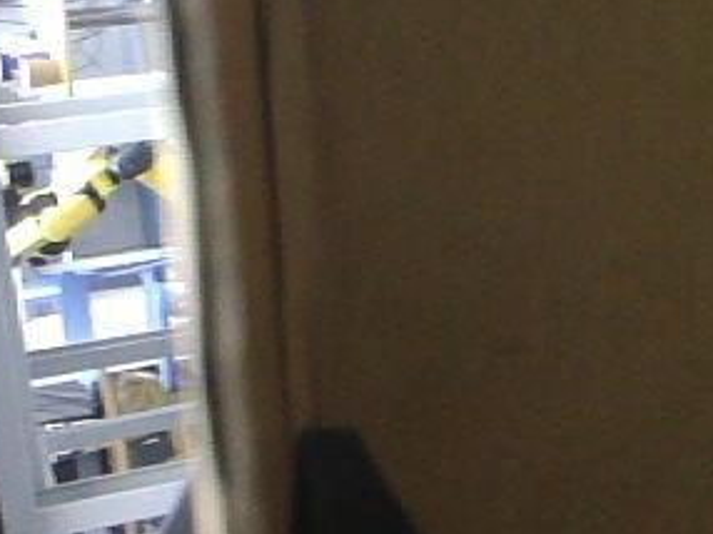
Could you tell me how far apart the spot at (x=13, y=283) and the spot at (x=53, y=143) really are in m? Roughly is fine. Around 0.2 meters.
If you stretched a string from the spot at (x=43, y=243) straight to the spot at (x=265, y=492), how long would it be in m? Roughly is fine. Around 3.5 meters.
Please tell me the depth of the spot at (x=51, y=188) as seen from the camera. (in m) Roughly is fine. Around 3.5 meters.
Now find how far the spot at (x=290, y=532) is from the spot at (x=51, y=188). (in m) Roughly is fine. Around 3.5 meters.
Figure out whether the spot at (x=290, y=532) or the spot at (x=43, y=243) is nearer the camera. The spot at (x=290, y=532).
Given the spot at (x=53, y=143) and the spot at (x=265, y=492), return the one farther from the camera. The spot at (x=53, y=143).
